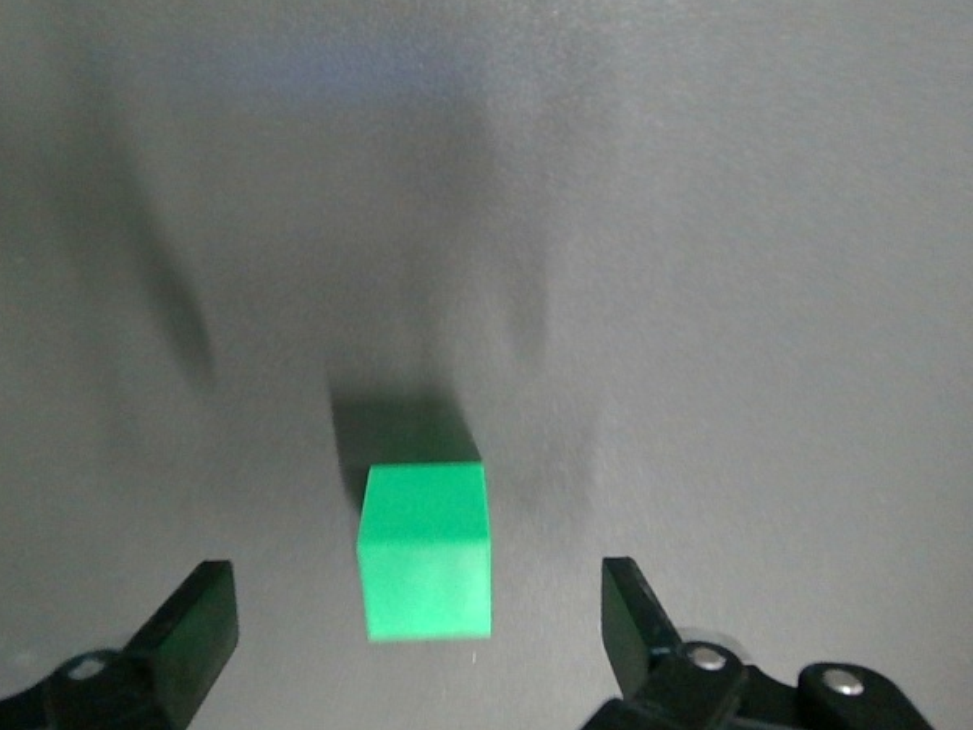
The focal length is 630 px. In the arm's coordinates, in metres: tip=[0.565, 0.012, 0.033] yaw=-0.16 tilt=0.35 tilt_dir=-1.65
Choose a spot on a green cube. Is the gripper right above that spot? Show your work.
Green cube: at (424, 538)
Where the gripper would land: (421, 584)
Offset right in the image ~ 0.002 m
Offset up in the image ~ 0.014 m
Image right, in the arm's axes = (cos(yaw), sin(yaw)) = (cos(-0.16), sin(-0.16)) = (0.987, -0.159)
Image up, in the arm's axes = (-sin(yaw), cos(yaw)) = (0.159, 0.987)
Move = offset right * image right + offset up * image up = 0.002 * (0.987, -0.159) + 0.014 * (0.159, 0.987) = (0.004, 0.013) m
Target = tip + move = (0.565, 0.012) + (0.004, 0.013) = (0.569, 0.025) m
Length of the move = sqrt(0.004**2 + 0.013**2) = 0.014 m
Lined up (within 0.02 m)? 0.014 < 0.02, so yes
